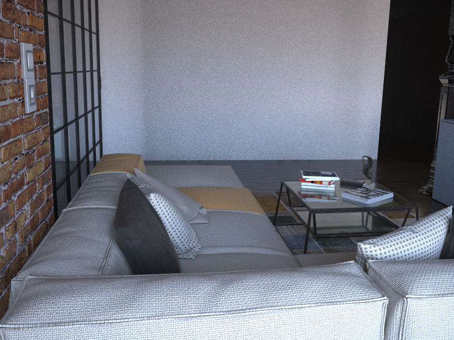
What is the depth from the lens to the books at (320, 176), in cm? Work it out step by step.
Opposite edges: (301, 176), (339, 178)
Physical size parallel to the image plane ≈ 29.0 cm
Size in pixels = √((339 - 301)² + (178 - 176)²) = 38 px
Focal length ≈ 460 px
Distance = focal length · physical size / size in pixels = 460 · 29.0 / 38 = 351.1 cm
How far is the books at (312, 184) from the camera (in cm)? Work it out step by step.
Opposite edges: (301, 185), (334, 185)
Physical size parallel to the image plane ≈ 25.6 cm
Size in pixels = 334 - 301 = 33 px
Distance = focal length · physical size / size in pixels = 460 · 25.6 / 33 = 356.8 cm
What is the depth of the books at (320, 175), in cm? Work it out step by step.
Opposite edges: (301, 175), (338, 176)
Physical size parallel to the image plane ≈ 28.4 cm
Size in pixels = √((338 - 301)² + (176 - 175)²) = 37 px
Distance = focal length · physical size / size in pixels = 460 · 28.4 / 37 = 353.1 cm
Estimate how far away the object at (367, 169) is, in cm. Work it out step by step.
Opposite edges: (365, 155), (365, 181)
Physical size parallel to the image plane ≈ 20.1 cm
Size in pixels = 181 - 155 = 26 px
Distance = focal length · physical size / size in pixels = 460 · 20.1 / 26 = 355.6 cm
